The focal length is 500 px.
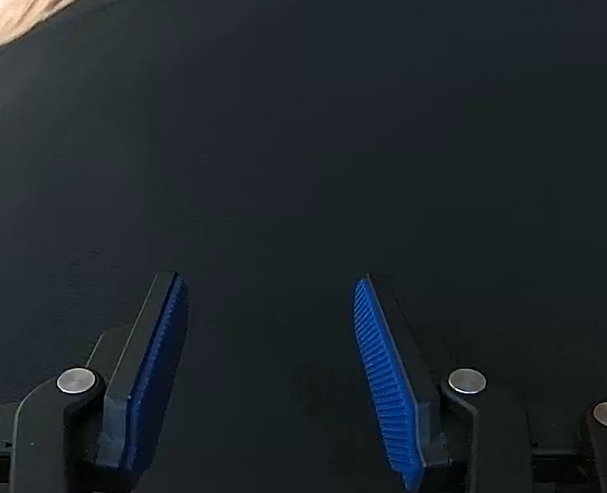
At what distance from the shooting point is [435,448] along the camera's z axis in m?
0.076

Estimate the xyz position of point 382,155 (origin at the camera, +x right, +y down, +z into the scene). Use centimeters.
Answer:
(2.9, -3.2, 18.8)

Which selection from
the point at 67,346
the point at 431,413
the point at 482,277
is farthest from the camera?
the point at 67,346

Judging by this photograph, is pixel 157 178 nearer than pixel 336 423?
No

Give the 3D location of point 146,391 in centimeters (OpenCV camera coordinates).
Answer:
(-2.6, 2.5, 8.5)

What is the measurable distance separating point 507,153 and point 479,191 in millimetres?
17

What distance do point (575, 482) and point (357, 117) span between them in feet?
0.511

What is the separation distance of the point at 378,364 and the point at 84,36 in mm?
309

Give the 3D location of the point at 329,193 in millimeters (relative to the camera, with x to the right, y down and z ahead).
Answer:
(9, -19, 192)

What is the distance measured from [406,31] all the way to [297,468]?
17.1cm

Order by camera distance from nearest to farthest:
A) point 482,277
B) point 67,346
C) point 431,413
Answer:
point 431,413 → point 482,277 → point 67,346

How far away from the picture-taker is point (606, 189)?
5.92 inches

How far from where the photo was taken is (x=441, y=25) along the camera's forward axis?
0.645 feet

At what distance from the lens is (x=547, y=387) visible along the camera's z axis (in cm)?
13.9

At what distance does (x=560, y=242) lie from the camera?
0.152 meters

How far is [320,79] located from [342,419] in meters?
0.134

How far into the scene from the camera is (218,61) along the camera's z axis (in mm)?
242

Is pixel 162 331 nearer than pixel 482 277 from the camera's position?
Yes

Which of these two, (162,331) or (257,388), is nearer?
(162,331)

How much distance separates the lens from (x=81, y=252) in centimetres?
23.6

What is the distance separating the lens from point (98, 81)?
0.282m

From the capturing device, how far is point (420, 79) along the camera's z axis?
0.192 metres
